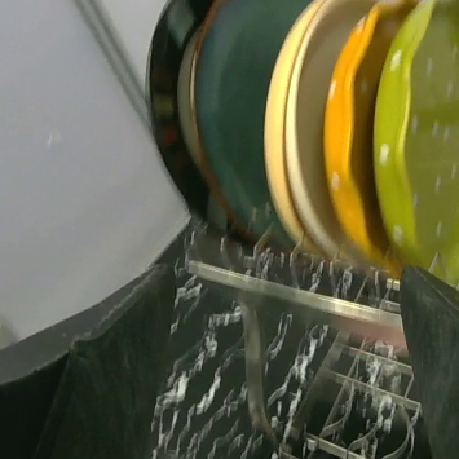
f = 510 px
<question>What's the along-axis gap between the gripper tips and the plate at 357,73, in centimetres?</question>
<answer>16.0 cm</answer>
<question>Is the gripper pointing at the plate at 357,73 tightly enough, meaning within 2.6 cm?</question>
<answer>No</answer>
